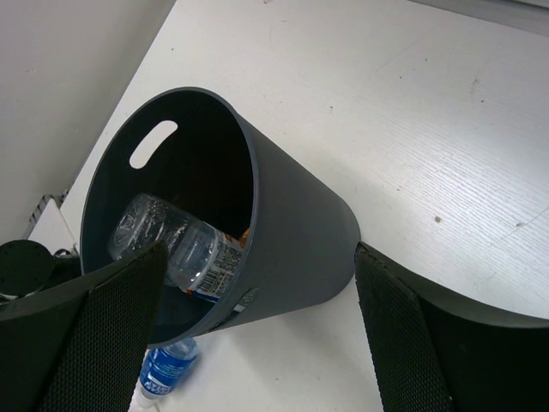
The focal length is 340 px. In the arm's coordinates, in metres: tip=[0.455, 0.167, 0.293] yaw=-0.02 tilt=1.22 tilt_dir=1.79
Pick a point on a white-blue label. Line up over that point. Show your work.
White-blue label: pixel (163, 369)
Where the gripper would land: (399, 281)
Gap right in the image ≈ -0.317 m
Gap up in the image ≈ -0.117 m
Image right, in the arm's axes = (cos(yaw), sin(yaw)) = (cos(-0.02), sin(-0.02)) = (1.000, -0.020)
Image up, in the arm's axes = (-sin(yaw), cos(yaw)) = (0.020, 1.000)
Move = gap right * image right + gap up * image up = -0.317 * (1.000, -0.020) + (-0.117) * (0.020, 1.000) = (-0.319, -0.111) m
Target = tip + move = (0.455, 0.167) + (-0.319, -0.111) = (0.136, 0.056) m
Length of the move = sqrt((-0.319)^2 + (-0.111)^2) = 0.338 m
Lined up to begin with (within 0.02 m)? 0.338 >= 0.02, so no
